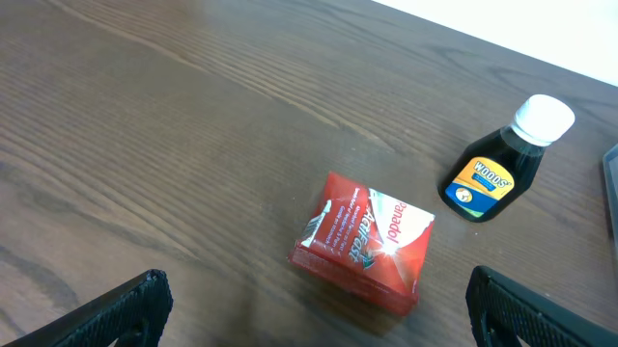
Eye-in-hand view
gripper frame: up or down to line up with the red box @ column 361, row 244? Down
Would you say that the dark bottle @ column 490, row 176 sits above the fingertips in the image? Yes
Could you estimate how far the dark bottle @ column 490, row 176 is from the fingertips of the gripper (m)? About 0.196 metres
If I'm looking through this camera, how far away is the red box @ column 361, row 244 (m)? About 0.203 metres
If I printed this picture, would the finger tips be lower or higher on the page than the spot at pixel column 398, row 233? Lower
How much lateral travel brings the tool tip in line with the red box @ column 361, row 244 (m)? Right by 0.033 metres
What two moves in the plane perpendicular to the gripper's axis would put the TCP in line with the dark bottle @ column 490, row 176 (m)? Right by 0.134 metres, down by 0.033 metres
